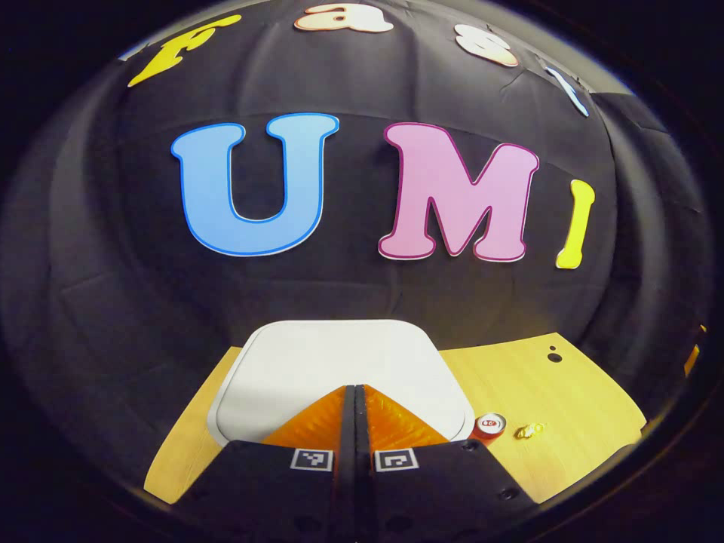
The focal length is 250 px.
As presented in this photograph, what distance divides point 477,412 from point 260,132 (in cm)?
77.3

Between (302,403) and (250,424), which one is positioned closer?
(250,424)

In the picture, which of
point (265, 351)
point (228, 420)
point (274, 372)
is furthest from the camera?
point (265, 351)

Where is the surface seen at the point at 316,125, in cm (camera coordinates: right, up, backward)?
(-7.6, 28.6, -33.9)

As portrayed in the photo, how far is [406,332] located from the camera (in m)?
0.272

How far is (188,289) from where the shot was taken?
480mm

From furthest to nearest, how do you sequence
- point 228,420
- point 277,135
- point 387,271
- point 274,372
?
point 387,271 → point 277,135 → point 274,372 → point 228,420

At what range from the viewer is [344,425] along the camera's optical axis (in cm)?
9.6

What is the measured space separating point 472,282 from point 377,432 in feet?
1.657

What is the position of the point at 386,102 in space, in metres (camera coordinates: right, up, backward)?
(0.047, 0.347, -0.331)

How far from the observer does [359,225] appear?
44.3cm

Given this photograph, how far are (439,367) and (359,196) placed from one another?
34.3 cm

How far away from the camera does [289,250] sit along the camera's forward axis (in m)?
0.455

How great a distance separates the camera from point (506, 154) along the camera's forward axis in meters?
0.377

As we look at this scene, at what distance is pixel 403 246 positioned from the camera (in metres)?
0.469

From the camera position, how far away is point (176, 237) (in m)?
0.410

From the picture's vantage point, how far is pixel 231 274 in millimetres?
471

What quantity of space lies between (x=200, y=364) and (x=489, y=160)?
3.355ft

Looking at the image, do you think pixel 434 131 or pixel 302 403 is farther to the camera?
pixel 434 131

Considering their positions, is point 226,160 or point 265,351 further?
point 226,160

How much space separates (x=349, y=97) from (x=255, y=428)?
51.9 cm

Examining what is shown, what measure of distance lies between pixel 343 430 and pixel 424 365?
0.447ft

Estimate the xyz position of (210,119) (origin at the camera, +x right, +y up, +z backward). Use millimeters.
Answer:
(-280, 330, -297)
